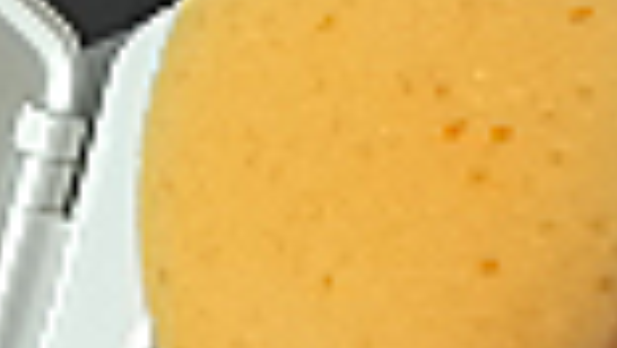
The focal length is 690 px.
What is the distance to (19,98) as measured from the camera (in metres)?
0.29

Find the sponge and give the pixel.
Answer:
(470, 177)

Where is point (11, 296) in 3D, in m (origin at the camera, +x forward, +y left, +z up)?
(0.290, 0.123, -0.051)

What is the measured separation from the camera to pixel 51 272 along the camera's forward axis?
292mm

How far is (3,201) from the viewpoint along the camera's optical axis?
11.74 inches

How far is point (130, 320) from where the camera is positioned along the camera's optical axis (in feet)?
0.88

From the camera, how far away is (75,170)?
297 mm

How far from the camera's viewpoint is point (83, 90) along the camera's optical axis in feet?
0.98

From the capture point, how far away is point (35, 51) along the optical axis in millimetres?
294

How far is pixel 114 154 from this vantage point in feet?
0.94

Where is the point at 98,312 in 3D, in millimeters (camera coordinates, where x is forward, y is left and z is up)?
(277, 83, -55)
